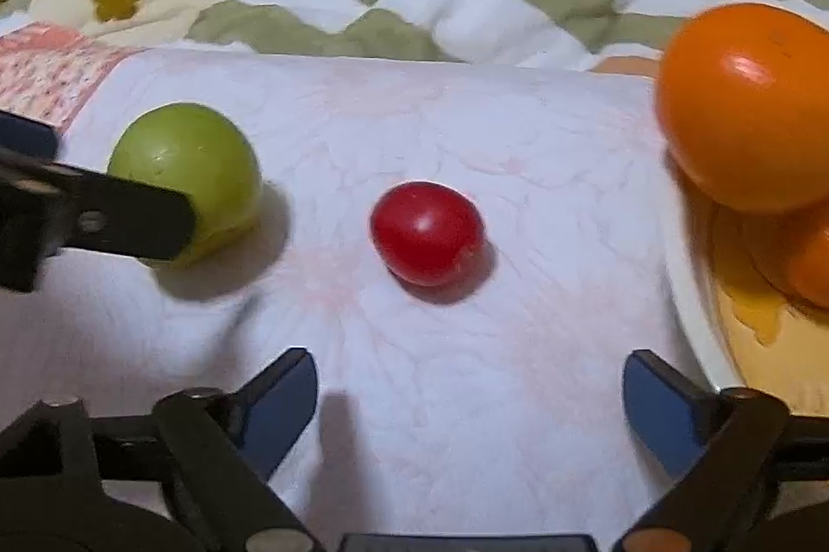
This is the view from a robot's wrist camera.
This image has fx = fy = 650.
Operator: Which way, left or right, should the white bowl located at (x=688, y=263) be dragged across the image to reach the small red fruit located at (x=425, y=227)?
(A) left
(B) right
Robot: (A)
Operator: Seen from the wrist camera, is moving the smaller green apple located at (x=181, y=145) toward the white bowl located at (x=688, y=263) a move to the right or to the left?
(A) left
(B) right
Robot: (B)
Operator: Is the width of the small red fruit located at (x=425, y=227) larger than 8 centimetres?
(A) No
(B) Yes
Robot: (A)
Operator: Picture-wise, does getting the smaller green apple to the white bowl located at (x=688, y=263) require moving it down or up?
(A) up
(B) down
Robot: (B)
